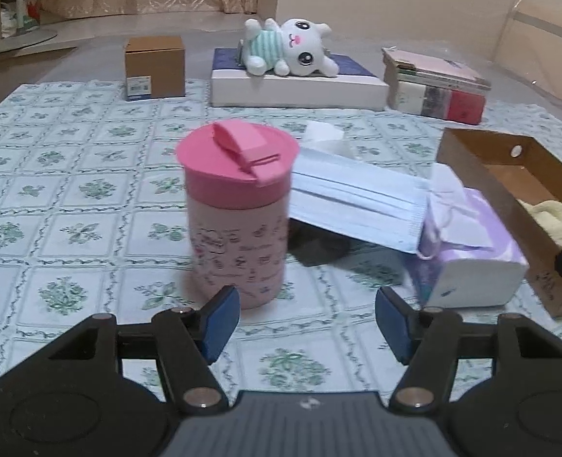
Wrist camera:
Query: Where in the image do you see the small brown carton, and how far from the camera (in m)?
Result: (155, 65), 0.63m
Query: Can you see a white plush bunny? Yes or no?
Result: Yes.
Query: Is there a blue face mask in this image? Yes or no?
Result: Yes.
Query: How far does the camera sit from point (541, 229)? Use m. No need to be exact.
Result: 0.32m.
